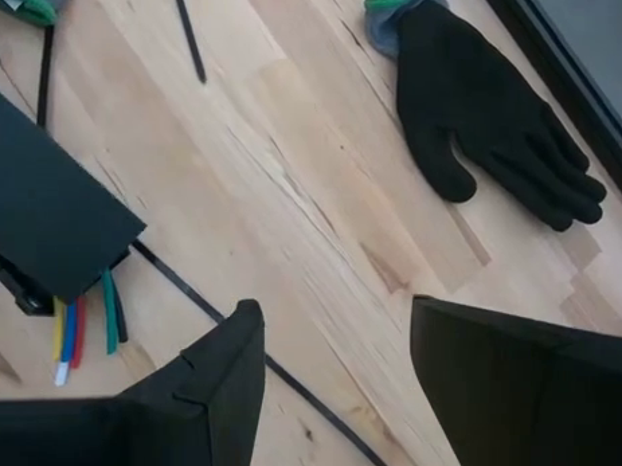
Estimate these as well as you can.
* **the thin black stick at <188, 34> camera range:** 284 mm
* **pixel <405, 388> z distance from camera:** 273 mm
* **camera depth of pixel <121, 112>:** 261 mm
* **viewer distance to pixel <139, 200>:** 252 mm
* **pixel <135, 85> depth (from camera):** 267 mm
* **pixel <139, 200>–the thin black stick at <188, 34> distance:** 118 mm
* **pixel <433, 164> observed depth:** 306 mm
